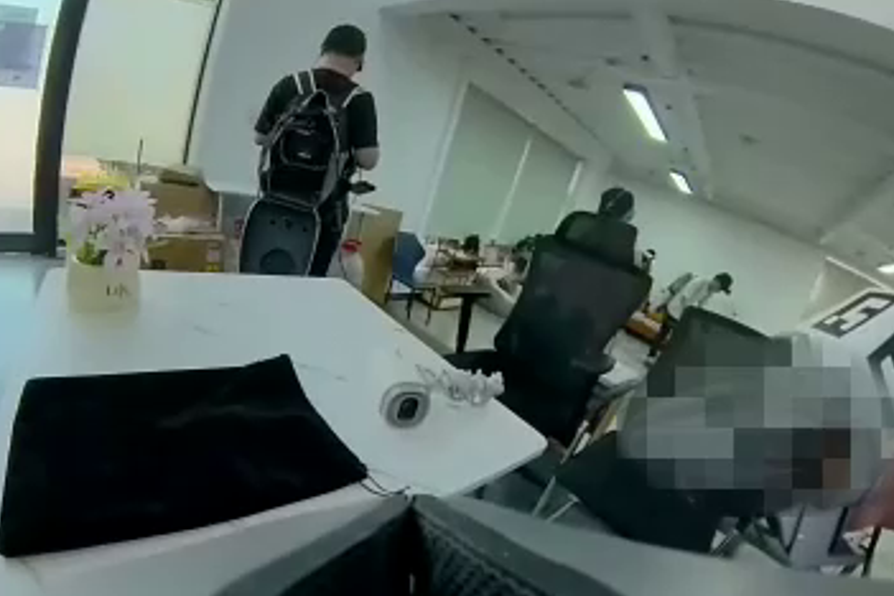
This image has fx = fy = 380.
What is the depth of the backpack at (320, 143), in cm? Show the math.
Physical span ≈ 32.6 cm
Opposite edges: (273, 130), (350, 151)
Apparent span = √((350 − 273)² + (151 − 130)²) = 80 px
Depth = focal length × physical span / apparent span = 380 × 32.6 / 80 = 154.8 cm
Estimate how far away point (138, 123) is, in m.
2.250
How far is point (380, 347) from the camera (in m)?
0.733
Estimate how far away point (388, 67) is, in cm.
304.8
